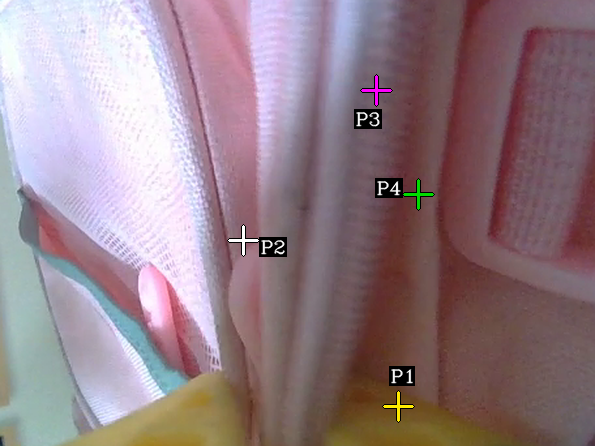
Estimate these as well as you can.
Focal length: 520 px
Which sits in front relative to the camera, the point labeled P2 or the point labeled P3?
The point labeled P3.
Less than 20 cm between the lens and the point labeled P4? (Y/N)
Y.
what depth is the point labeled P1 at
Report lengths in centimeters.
7.8 cm.
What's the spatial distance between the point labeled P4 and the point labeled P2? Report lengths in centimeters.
3.4 cm.
